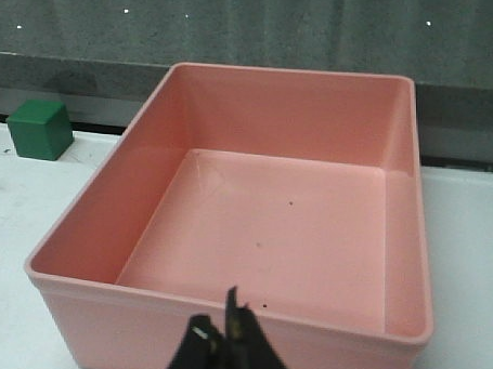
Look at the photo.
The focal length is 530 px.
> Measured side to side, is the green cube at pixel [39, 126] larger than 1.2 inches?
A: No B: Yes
B: Yes
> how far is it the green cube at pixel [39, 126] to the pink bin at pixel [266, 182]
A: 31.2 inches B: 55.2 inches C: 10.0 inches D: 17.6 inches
C: 10.0 inches
